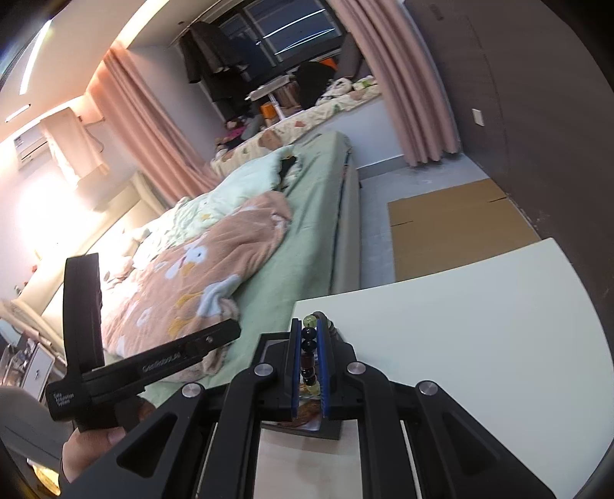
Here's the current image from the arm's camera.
Prompt: Where along the depth axis is the point at [280, 154], counting from the camera, in millimetres? Answer in JSON.
Response: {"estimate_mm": 943}

Prompt: depth from camera for the point at [233, 357]
Report lengths in millimetres. Answer in JSON.
Response: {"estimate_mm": 372}

Prompt: Can you tell how far the point at [475, 371] is from the camera, in millimetres? Answer in JSON.
Response: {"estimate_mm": 183}

